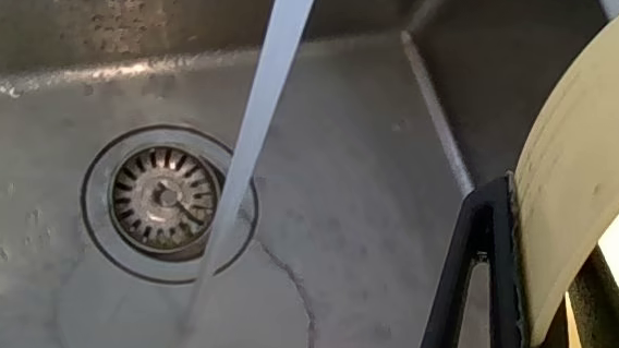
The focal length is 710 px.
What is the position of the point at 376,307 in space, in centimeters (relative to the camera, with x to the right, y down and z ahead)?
(5.2, 10.0, 52.6)

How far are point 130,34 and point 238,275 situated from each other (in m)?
0.176

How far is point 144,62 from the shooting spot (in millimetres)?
542

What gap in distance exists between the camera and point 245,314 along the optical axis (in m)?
0.499

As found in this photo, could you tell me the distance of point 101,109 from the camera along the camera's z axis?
0.526 m

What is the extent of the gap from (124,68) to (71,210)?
0.110 metres

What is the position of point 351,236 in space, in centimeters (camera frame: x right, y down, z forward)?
(3.4, 4.7, 54.0)

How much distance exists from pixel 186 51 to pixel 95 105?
0.243 feet

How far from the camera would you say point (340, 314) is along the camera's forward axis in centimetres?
51.6

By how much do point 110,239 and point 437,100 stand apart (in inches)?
10.68

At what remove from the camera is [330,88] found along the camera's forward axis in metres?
0.575

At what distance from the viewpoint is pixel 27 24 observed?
1.538 ft

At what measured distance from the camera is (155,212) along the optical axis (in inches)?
20.22

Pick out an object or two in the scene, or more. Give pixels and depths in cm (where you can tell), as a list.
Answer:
- bowl wall [617, 118]
- thin stream [281, 51]: 24.2 cm

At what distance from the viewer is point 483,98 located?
0.535 m
